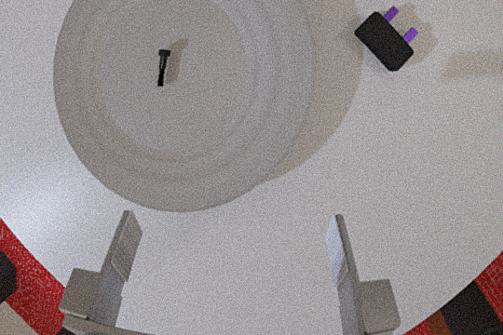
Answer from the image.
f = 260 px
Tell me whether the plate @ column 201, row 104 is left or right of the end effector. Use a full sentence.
Horizontally, the plate is offset from the gripper to the left.
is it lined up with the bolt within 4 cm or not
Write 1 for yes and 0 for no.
0
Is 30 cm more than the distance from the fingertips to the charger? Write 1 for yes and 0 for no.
1
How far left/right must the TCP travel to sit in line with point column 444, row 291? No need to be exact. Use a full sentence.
The side-to-side move that centers the gripper on point column 444, row 291 is 25 cm to the right.
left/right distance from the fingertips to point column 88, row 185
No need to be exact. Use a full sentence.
The horizontal offset in the image from the tool tip to point column 88, row 185 is 17 cm to the left.
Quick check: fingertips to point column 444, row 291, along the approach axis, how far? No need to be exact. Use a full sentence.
The gripper's remaining advance to be level with point column 444, row 291 is 1 cm.
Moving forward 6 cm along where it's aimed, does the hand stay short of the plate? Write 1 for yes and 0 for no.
1
